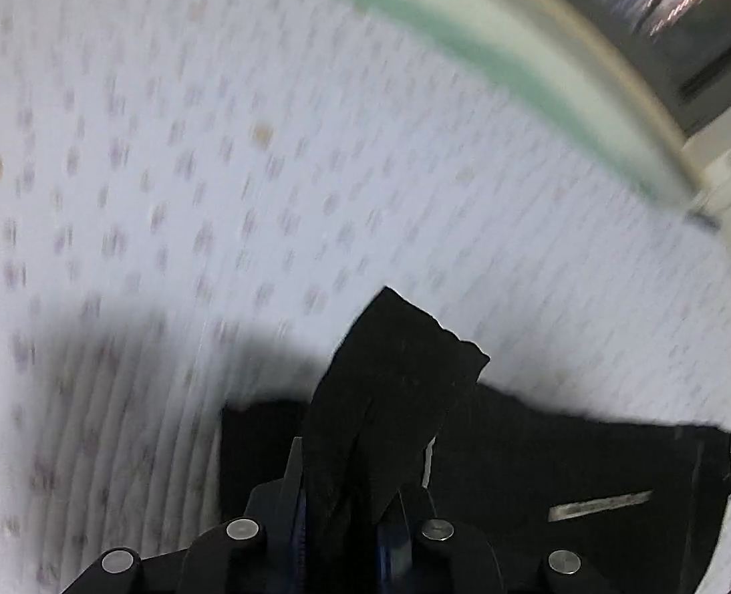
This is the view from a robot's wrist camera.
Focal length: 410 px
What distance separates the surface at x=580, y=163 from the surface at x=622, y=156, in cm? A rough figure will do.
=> Best guess: 24 cm.
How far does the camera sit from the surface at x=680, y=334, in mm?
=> I'd say 632 mm.
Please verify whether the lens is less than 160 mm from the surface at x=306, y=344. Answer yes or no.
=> no
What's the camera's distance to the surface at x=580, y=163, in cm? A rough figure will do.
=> The depth is 66 cm.
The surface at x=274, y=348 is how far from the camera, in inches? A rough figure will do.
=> The camera is 11 in from the surface at x=274, y=348.
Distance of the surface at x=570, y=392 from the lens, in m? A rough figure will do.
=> Looks like 0.44 m.
